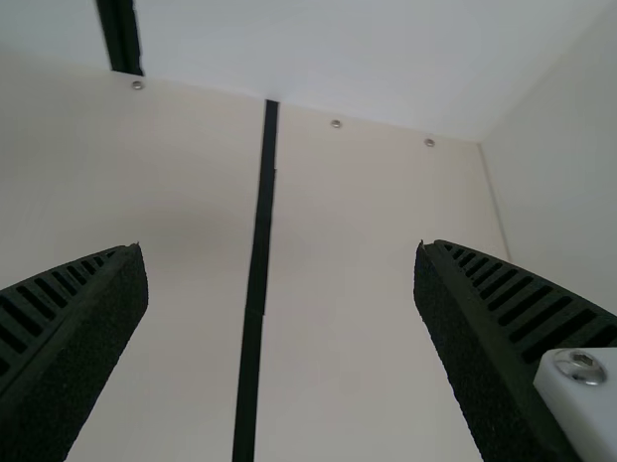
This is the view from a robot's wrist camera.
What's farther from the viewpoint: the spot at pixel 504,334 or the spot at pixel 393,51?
The spot at pixel 393,51.
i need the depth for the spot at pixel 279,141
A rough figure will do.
49 cm.
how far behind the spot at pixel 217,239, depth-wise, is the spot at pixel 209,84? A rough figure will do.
10 cm.
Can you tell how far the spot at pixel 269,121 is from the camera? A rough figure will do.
50 cm.
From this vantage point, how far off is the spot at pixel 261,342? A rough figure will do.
37 cm.
